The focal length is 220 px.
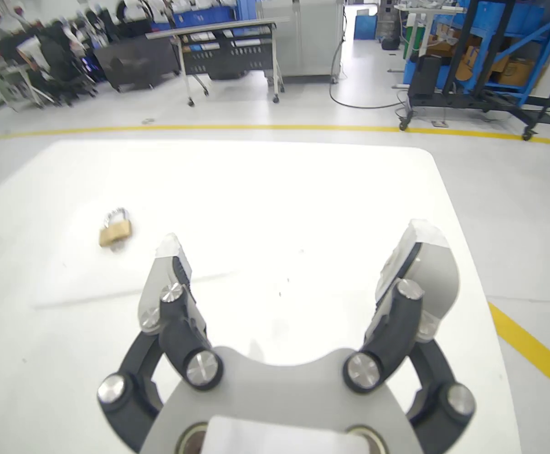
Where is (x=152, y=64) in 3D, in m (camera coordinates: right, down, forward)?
(-2.086, -2.776, 3.503)

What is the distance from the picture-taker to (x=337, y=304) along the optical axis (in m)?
0.247

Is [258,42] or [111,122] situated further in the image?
[111,122]

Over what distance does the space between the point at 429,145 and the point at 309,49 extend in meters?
2.001

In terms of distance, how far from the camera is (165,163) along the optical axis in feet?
1.533

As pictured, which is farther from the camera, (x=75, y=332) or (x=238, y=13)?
(x=238, y=13)

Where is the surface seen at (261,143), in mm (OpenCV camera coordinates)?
(-26, -185, 476)

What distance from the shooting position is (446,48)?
1.997 m

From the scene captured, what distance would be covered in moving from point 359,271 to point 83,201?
51.9 centimetres

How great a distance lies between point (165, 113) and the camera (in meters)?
2.712

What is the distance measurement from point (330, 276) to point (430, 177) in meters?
0.263

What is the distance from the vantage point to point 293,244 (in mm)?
302

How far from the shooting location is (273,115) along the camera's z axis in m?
2.289

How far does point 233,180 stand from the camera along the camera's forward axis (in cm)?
40.3

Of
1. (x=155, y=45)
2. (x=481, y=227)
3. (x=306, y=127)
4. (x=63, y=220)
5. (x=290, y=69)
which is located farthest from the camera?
(x=155, y=45)

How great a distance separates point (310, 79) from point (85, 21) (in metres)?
4.130

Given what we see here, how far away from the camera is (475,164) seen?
4.548 ft

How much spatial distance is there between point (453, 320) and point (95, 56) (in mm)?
5816

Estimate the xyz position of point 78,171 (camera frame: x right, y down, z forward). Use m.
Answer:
(-0.467, -0.131, 0.491)

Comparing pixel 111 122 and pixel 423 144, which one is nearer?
pixel 423 144

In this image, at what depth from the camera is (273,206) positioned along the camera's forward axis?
0.351 metres

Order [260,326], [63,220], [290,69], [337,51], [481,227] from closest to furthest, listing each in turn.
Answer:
1. [260,326]
2. [63,220]
3. [481,227]
4. [337,51]
5. [290,69]

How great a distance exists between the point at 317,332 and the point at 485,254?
120.0cm
